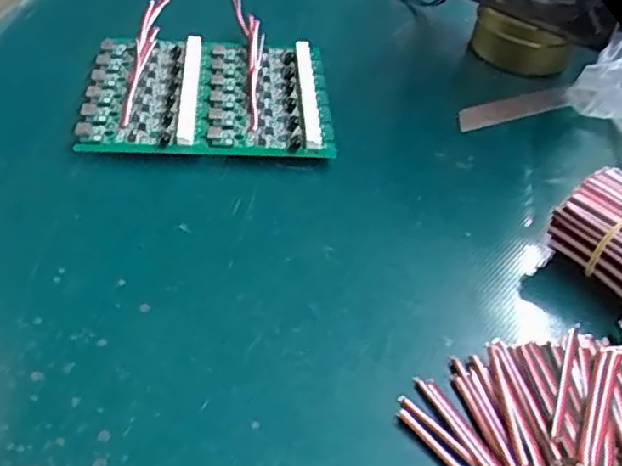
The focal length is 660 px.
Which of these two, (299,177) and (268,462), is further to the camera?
(299,177)

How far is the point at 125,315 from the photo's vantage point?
25.4 centimetres

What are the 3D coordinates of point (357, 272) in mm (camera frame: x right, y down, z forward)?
(20, 17, 278)

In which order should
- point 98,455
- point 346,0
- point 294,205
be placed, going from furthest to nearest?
1. point 346,0
2. point 294,205
3. point 98,455

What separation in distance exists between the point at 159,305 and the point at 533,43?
0.870ft

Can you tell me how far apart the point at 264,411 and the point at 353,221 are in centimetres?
10.4

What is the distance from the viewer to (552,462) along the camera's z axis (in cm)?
21.4

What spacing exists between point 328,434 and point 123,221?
13.5 cm

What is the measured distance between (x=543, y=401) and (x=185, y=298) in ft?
0.452

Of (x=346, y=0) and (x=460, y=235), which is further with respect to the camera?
(x=346, y=0)

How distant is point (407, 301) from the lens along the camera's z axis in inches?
10.55

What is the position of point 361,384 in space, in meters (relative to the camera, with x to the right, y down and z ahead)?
(0.018, 0.055, 0.241)

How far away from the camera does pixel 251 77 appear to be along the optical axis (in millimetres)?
351

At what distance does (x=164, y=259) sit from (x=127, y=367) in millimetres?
55

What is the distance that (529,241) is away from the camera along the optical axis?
0.954 ft

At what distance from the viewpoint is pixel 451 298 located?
0.891 ft

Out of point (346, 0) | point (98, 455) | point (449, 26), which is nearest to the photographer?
point (98, 455)

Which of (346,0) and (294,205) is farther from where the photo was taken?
(346,0)

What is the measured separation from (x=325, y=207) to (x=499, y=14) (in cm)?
17.9

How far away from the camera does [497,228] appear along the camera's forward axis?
30.3 cm

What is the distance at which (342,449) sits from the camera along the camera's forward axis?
223 millimetres

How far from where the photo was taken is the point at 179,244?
28.4 cm

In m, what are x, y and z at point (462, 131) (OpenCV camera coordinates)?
(0.082, -0.055, 0.357)
